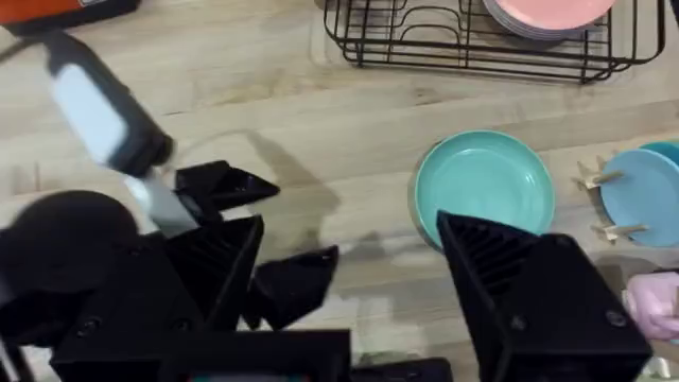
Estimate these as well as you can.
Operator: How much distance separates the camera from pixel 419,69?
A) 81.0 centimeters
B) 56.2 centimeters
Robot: B)
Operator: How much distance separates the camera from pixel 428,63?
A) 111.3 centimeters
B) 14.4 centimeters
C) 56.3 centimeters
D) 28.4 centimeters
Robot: C)
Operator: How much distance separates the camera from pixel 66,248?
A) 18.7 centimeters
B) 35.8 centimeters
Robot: A)
